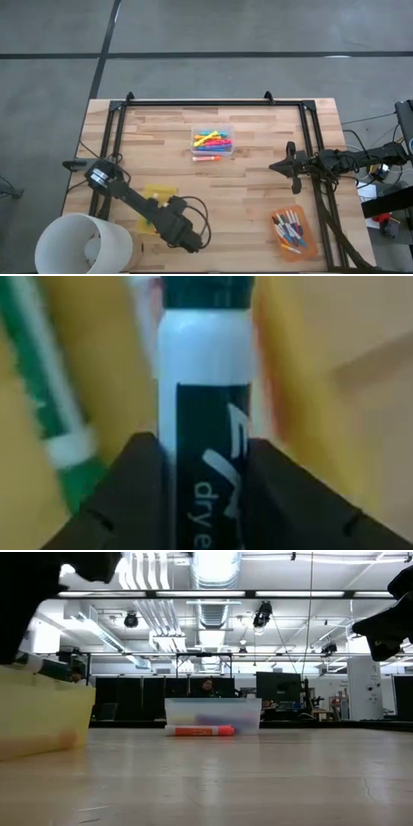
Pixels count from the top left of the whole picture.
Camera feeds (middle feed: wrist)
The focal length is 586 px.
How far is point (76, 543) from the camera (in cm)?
6.6
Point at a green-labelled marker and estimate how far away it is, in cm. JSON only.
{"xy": [28, 340], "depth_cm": 19.1}
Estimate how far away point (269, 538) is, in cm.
8.0
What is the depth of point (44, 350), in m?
0.193
